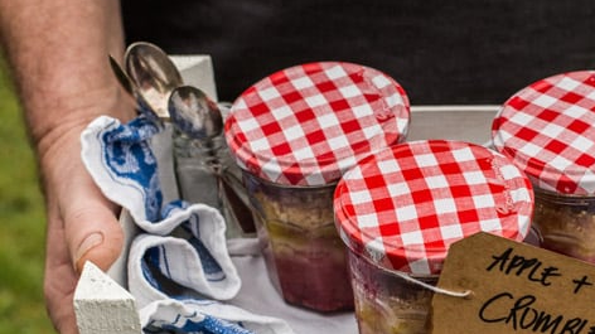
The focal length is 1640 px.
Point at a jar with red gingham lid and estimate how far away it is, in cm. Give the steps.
Position in the image: (310, 165)
Edges: (290, 301), (325, 62)
Span in the image = √((325 − 290)² + (301 − 62)²) = 242 px
Real span ≈ 10.6 cm
Depth = focal length × real span / span in the image = 1640 × 10.6 / 242 = 71.8 cm
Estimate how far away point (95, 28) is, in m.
0.81
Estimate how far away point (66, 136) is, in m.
0.78
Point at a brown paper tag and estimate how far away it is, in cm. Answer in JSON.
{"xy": [564, 311], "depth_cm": 63.9}
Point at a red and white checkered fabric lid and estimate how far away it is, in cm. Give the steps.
Position in the image: (430, 203)
Edges: (334, 216), (531, 188)
Span in the image = √((531 − 334)² + (216 − 188)²) = 199 px
Real span ≈ 8.1 cm
Depth = focal length × real span / span in the image = 1640 × 8.1 / 199 = 66.8 cm
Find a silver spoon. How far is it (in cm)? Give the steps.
Position in the image: (212, 155)
Edges: (182, 86), (241, 233)
Span in the image = √((241 − 182)² + (233 − 86)²) = 158 px
Real span ≈ 7.3 cm
Depth = focal length × real span / span in the image = 1640 × 7.3 / 158 = 75.8 cm
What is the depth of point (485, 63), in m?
0.86
